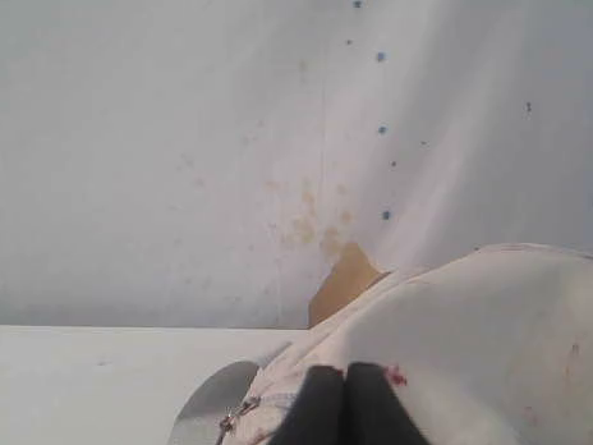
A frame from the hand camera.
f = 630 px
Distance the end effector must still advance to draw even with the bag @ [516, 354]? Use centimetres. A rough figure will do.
The bag @ [516, 354]: 24 cm.

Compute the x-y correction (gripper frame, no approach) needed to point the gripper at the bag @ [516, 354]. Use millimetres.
Move 111 mm right and 136 mm down.

